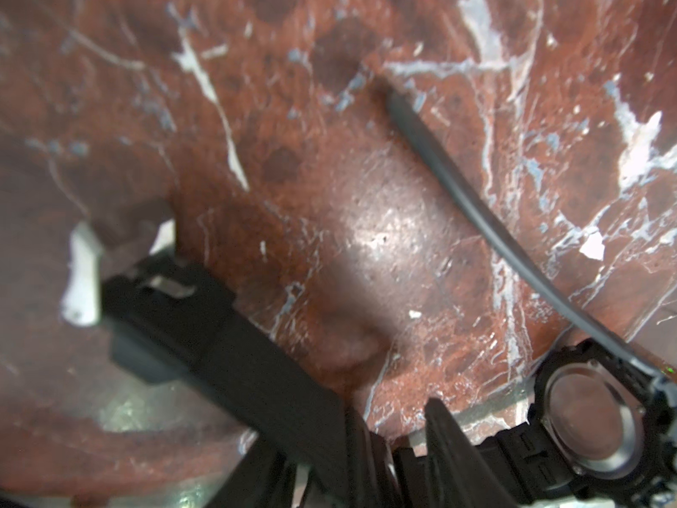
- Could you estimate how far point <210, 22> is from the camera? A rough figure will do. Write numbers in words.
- two inches
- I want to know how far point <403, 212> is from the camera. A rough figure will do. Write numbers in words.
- three inches
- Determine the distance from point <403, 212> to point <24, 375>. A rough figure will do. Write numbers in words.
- four inches
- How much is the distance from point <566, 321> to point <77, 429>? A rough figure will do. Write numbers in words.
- seven inches
